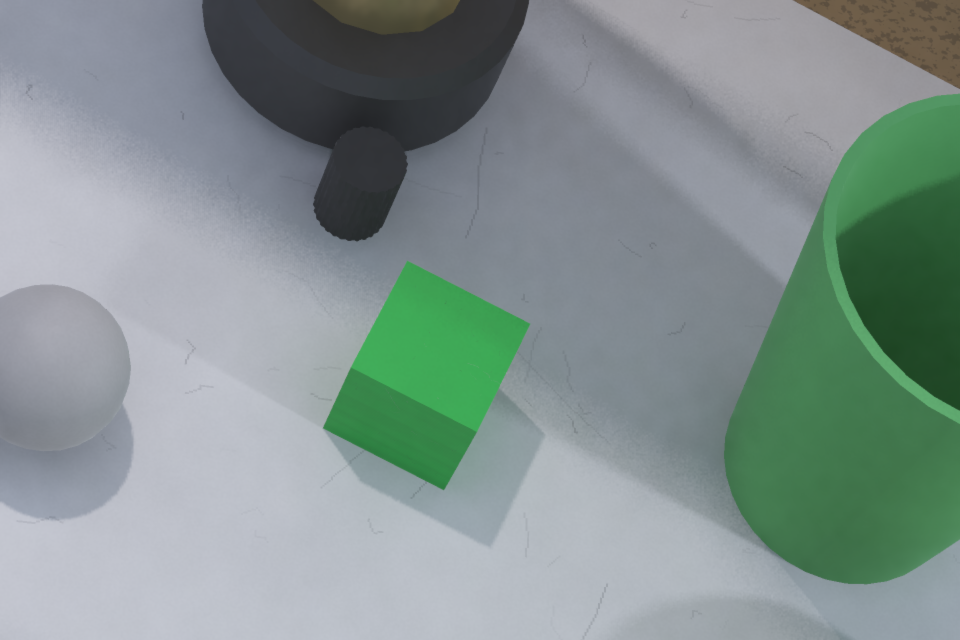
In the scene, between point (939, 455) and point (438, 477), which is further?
point (438, 477)

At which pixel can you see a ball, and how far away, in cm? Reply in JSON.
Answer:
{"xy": [58, 367], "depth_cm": 69.3}

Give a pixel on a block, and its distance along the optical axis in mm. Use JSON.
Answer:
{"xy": [426, 375], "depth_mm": 720}

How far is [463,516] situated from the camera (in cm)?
74.3

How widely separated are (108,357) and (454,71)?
4.92 inches

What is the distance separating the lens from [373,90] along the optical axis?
0.756 m

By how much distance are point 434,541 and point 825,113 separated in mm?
180

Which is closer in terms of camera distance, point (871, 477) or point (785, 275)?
point (871, 477)

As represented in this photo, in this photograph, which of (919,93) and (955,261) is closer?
(955,261)

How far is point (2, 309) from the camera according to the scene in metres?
0.700

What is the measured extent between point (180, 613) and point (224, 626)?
1.1 cm

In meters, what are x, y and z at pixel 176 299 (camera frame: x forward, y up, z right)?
(0.752, 0.005, -0.076)

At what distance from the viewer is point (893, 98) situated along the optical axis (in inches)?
32.97

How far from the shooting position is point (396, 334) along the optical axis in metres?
0.723

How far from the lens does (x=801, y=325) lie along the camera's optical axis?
69.1 cm

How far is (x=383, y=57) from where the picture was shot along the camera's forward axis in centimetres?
75.9

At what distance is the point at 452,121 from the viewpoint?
2.568 ft

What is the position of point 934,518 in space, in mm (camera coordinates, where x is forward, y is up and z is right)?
(710, -47, 108)
